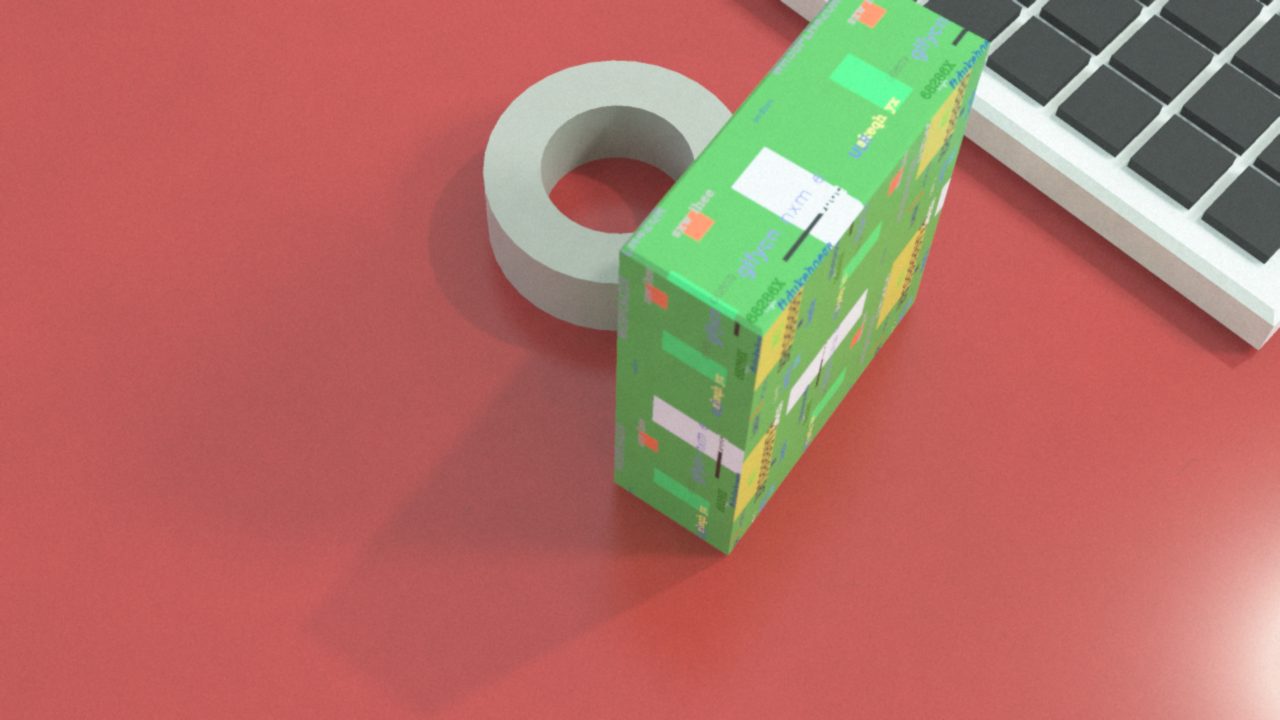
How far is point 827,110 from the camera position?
1.018ft

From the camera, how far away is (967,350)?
1.281ft

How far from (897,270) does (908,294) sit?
0.086ft

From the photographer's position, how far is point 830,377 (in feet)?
1.175

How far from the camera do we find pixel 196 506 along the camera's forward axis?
370 mm

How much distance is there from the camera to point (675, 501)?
362 millimetres

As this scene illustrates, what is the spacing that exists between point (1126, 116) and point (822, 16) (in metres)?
0.108

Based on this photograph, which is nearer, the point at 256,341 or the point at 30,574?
the point at 30,574

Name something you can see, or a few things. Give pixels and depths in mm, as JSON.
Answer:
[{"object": "box", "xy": [785, 259], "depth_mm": 296}]

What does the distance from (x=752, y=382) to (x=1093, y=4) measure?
0.523 ft

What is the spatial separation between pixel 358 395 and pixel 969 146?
0.145 meters

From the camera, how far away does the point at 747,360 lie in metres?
0.299

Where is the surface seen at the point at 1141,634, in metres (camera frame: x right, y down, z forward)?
(0.096, 0.053, 0.361)

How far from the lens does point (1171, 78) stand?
40.4 cm

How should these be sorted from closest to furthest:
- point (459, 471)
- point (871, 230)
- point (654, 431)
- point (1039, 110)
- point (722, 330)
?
point (722, 330)
point (871, 230)
point (654, 431)
point (459, 471)
point (1039, 110)

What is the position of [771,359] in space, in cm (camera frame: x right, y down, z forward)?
(2.1, 0.0, 30.4)

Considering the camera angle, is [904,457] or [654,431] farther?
[904,457]

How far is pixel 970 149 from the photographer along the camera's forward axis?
41.5 centimetres
